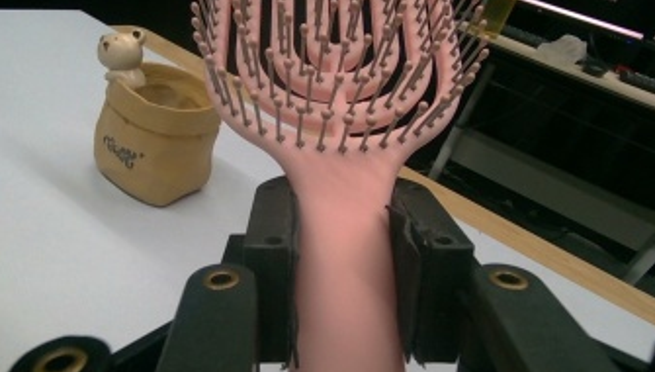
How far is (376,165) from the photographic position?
0.095 metres

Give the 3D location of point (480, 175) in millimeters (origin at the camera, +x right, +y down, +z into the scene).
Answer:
(642, -46, 1839)

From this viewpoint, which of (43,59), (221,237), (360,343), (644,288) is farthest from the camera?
(644,288)

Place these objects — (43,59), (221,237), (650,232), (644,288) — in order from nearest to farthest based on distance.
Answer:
(221,237)
(43,59)
(650,232)
(644,288)

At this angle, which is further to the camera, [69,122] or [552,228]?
[552,228]

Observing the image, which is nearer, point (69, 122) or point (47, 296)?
point (47, 296)

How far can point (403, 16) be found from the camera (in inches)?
3.86

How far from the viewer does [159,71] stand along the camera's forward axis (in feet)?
0.974

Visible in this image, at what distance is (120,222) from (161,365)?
0.802 ft

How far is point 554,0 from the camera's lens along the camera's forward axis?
1.384 m

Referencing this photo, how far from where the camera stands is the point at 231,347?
5.4 centimetres

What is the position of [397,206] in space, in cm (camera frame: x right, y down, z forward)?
(1.5, 0.4, 9.0)

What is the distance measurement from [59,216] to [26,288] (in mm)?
59

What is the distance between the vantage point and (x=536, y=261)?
0.432 m

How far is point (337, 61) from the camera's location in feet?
0.309

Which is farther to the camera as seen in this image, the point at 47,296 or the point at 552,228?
the point at 552,228

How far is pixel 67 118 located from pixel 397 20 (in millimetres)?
346

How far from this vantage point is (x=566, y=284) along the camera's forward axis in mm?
374

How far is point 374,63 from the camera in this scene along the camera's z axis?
0.307 ft

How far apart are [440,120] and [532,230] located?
2.062 m

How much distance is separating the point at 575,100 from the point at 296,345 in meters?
1.718

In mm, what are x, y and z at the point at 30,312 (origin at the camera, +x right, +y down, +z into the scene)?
(-145, 61, 198)

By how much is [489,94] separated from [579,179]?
1.434 feet
